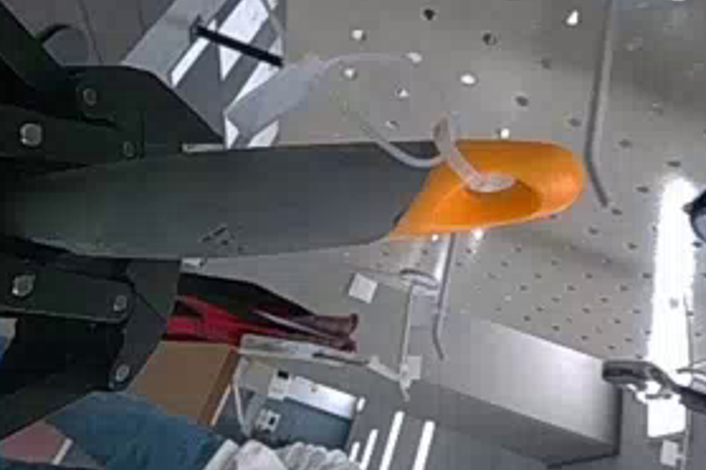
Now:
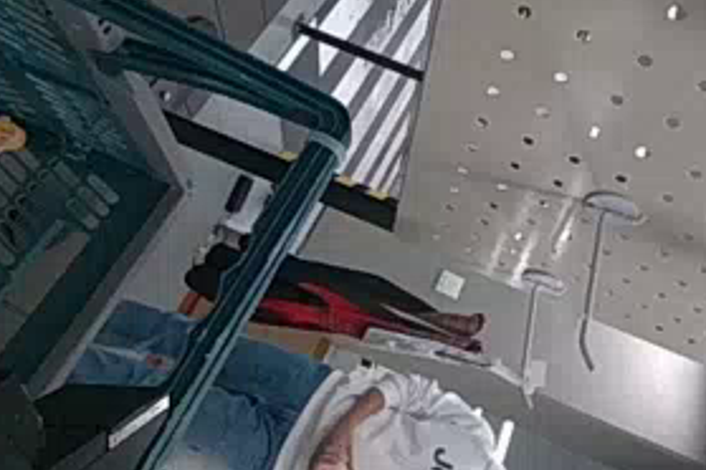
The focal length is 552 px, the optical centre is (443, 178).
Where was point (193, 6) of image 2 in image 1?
[57, 15]
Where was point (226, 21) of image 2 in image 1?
[96, 31]
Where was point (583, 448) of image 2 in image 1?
[499, 440]
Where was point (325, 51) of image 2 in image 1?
[226, 54]
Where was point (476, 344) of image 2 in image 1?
[351, 344]
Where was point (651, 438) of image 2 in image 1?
[560, 424]
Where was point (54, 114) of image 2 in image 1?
out of view
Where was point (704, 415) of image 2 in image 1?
[608, 398]
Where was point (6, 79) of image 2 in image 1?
out of view
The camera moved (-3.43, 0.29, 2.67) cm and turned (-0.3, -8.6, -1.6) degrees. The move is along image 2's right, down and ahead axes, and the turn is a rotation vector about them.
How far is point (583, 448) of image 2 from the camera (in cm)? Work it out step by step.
Same point in image 1: (499, 440)
Lens distortion: small
With the camera's turn undone = (499, 440) rotated by (0.3, 8.6, 1.6) degrees = (577, 446)
Disparity in x = 577 − 583 = -6 px, too small to triangulate
Estimated depth ≈ 309.9 cm
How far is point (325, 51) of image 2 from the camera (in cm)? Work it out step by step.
Same point in image 1: (226, 54)
Lens distortion: small
With the camera's turn undone = (226, 54) rotated by (0.3, 8.6, 1.6) degrees = (320, 52)
Disparity in x = 320 − 325 = -5 px, too small to triangulate
Estimated depth ≈ 293.9 cm
